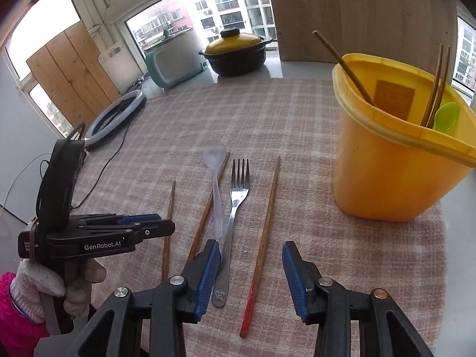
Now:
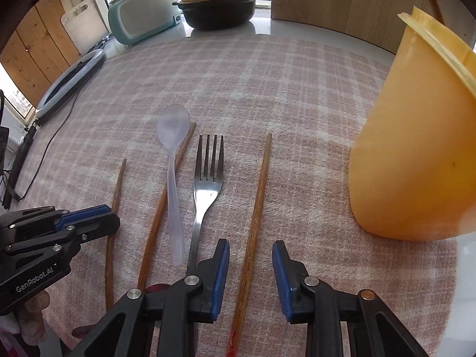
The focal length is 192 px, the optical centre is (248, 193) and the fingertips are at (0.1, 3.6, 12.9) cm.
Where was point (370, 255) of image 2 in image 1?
[352, 231]
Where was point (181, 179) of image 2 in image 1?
[221, 188]
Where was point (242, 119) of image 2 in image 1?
[261, 148]
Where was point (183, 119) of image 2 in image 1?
[221, 150]
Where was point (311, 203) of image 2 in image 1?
[307, 198]
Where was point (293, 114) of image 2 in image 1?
[296, 141]
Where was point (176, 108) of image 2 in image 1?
[215, 143]
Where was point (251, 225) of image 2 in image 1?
[267, 213]
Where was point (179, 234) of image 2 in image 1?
[221, 221]
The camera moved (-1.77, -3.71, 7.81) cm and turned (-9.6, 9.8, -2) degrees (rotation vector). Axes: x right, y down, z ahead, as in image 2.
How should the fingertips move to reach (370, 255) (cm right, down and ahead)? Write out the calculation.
Same point in image 1: (352, 231)
Lens distortion: too large to triangulate
Depth by eye ~ 12.2 cm
Right of the camera ~ 9.5 cm
Down from the camera ~ 4.9 cm
Offset = (right, down, depth) - fingertips = (9.5, 4.9, 12.2) - (0.1, 3.6, 12.9) = (9.4, 1.3, -0.7) cm
Between the fingers? no
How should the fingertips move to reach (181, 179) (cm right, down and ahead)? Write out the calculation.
Same point in image 1: (221, 188)
Lens distortion: small
Without the rotation = (221, 188) rotated by (9.6, -9.8, 2) degrees = (186, 153)
Shift in y = 153 - 179 = -26 px
Pixels from centre = 153 - 193 = -40 px
Depth = (focal length * move down - pixels from centre * move ahead) / shift = (192 * (-3.71) - (-40) * 7.81) / (-26) = (-712.32 - (-312.4)) / (-26) = -399.92 / (-26) = 15.4 cm
Right of the camera ~ -5.6 cm
Down from the camera ~ -1.1 cm
Offset = (right, down, depth) - fingertips = (-5.6, -1.1, 15.4) - (0.1, 3.6, 12.9) = (-5.7, -4.7, 2.5) cm
Between the fingers? no
